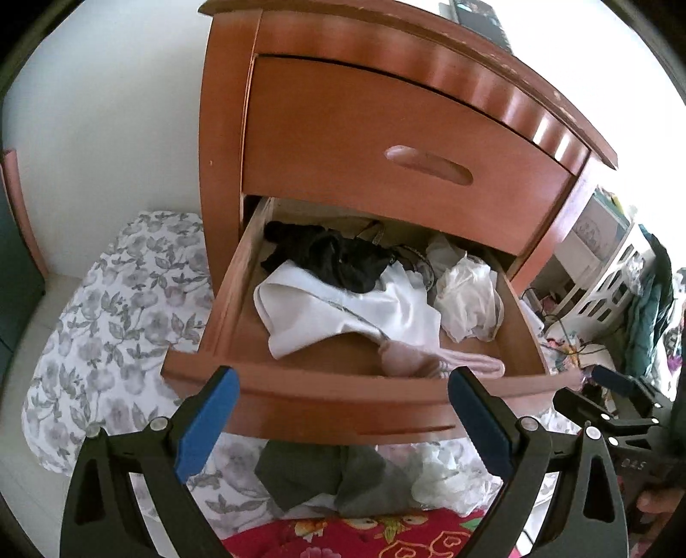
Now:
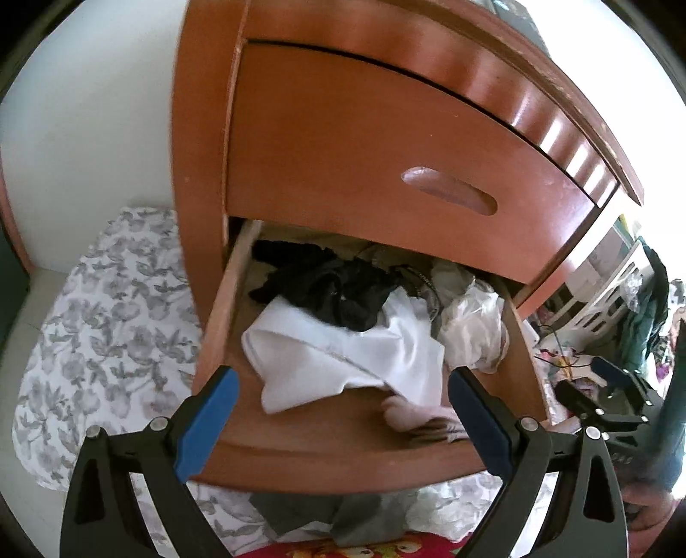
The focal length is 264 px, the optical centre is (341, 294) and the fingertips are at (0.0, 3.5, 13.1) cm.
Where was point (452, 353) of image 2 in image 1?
[447, 318]
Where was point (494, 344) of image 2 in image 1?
[489, 311]
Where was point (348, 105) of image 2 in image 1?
[337, 100]
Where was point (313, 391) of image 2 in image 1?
[316, 334]
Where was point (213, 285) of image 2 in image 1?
[229, 253]
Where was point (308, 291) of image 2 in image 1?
[309, 248]
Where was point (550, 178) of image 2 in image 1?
[518, 149]
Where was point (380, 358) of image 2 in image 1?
[377, 314]
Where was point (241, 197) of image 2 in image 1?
[255, 177]
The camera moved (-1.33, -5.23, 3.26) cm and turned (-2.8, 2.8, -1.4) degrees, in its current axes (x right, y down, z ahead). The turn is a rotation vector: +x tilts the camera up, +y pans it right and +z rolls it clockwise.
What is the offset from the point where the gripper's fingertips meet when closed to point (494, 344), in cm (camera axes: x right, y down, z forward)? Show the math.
Same point in image 1: (489, 311)
Lens distortion: too large to triangulate
Depth by eye ≈ 29.4 cm
Right of the camera ≈ 19.7 cm
Down from the camera ≈ 6.3 cm
From the fingertips = (right, down, depth) − fingertips = (19.7, 6.3, 29.4) − (0.0, 3.5, 13.1) = (19.7, 2.8, 16.3) cm
Between the fingers? no
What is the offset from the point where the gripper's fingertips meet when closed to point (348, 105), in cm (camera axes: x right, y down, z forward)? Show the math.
Same point in image 1: (337, 100)
Lens distortion: too large to triangulate
Depth by eye ≈ 14.5 cm
Right of the camera ≈ 0.5 cm
Down from the camera ≈ -12.8 cm
From the fingertips = (right, down, depth) − fingertips = (0.5, -12.8, 14.5) − (0.0, 3.5, 13.1) = (0.5, -16.3, 1.4) cm
Between the fingers? no
